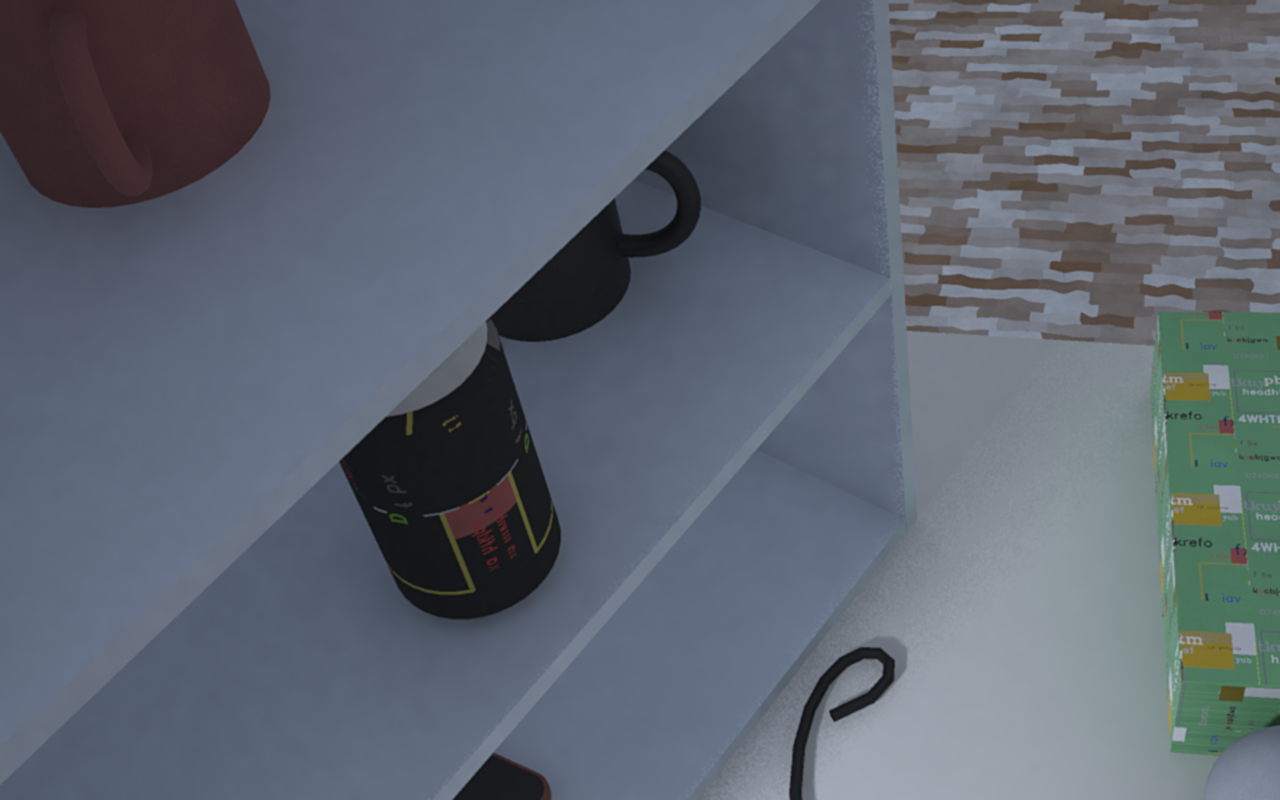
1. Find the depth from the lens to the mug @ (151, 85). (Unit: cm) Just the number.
47.6
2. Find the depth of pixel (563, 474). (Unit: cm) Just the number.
61.3
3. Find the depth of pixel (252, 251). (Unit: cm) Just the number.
47.5
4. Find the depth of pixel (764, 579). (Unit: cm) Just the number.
76.5
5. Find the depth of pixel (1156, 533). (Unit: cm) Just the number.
75.7
